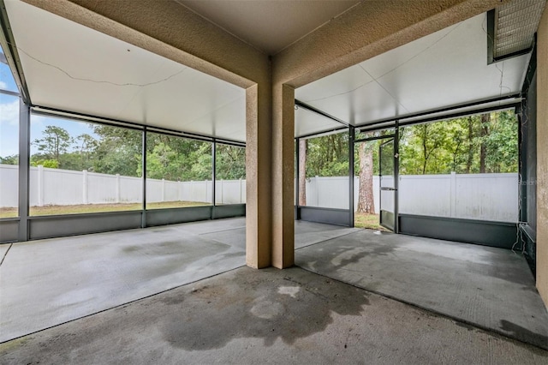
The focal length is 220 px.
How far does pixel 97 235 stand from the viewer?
5.02 metres

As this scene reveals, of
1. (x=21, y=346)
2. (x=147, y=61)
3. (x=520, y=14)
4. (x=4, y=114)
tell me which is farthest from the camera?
(x=4, y=114)

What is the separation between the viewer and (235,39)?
260 cm

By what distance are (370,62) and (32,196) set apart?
22.5 feet

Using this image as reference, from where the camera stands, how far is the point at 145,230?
568 centimetres

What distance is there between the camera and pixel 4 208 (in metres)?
4.28

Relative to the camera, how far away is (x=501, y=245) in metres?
4.07

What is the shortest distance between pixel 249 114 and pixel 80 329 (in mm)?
2659

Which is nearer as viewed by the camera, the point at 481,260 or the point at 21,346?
the point at 21,346

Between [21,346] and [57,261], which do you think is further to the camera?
[57,261]

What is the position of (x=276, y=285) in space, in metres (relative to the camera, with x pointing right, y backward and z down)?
(0.02, -2.47, 1.13)

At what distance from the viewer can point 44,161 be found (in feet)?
22.1

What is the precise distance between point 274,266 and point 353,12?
3.01 m

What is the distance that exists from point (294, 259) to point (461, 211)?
3.73 metres

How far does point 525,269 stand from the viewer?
9.75ft

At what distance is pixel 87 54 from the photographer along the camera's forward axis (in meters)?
2.72

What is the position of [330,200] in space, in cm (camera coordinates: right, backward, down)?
(169, -675, 53)

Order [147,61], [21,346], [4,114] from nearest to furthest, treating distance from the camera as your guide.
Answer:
[21,346], [147,61], [4,114]

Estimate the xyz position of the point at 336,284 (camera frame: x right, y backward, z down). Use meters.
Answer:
(0.69, -2.50, 1.14)

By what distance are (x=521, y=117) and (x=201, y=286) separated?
18.7 ft

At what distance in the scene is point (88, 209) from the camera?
557 centimetres

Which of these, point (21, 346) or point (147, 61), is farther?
point (147, 61)

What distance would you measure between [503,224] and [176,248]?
19.4ft
